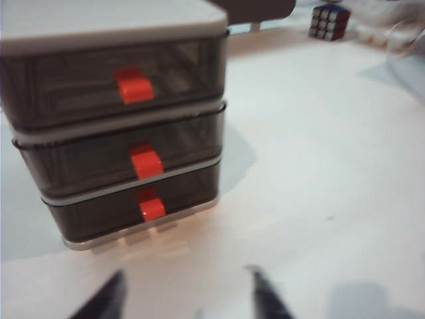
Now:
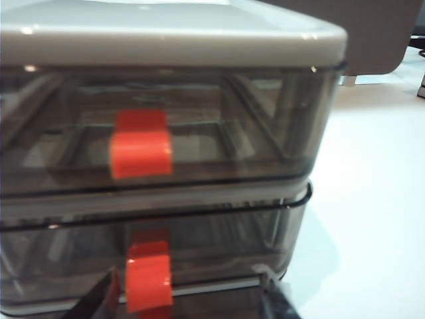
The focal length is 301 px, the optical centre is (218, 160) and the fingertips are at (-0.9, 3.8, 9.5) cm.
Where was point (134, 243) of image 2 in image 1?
[132, 149]
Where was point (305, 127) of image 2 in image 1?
[216, 68]
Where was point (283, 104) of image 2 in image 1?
[202, 55]
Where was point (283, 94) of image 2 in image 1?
[201, 50]
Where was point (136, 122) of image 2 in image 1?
[127, 74]
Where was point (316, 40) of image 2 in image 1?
[212, 20]
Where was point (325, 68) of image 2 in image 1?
[219, 36]
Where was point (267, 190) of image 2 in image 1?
[201, 107]
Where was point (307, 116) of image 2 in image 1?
[216, 61]
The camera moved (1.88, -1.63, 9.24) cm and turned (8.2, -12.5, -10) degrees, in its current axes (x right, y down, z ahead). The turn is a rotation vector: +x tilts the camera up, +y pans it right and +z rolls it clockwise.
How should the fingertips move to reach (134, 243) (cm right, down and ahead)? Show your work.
In image 1: (132, 149)
Lens distortion: small
With the camera's turn undone = (132, 149) rotated by (-8.2, 12.5, 10) degrees = (199, 183)
Parallax in x = 199 - 134 = 65 px
Pixels from centre = 199 - 218 = -19 px
Depth = (focal length * move right - pixels from centre * move ahead) / parallax = (301 * 1.88 - (-19) * 9.24) / 65 = (565.88 - (-175.56)) / 65 = 741.44 / 65 = 11.4 cm
Right of the camera = (x - centre x) * depth / focal length = (134 - 218) * 11.4 / 301 = -3.2 cm
Down from the camera = (y - centre y) * depth / focal length = (243 - 160) * 11.4 / 301 = 3.1 cm
Offset = (right, down, depth) - fingertips = (-3.2, 3.1, 11.4) - (-0.9, 3.8, 9.5) = (-2.3, -0.7, 1.9) cm
Between the fingers? no
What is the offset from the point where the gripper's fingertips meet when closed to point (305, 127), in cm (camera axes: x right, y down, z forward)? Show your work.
In image 1: (216, 68)
Lens distortion: small, but the parallax is too slight for a reliable depth
Depth by eye ~ 11.0 cm
Right of the camera = (x - centre x) * depth / focal length = (305 - 218) * 11.0 / 301 = 3.2 cm
Down from the camera = (y - centre y) * depth / focal length = (127 - 160) * 11.0 / 301 = -1.2 cm
Offset = (right, down, depth) - fingertips = (3.2, -1.2, 11.0) - (-0.9, 3.8, 9.5) = (4.1, -5.0, 1.5) cm
Between the fingers? no
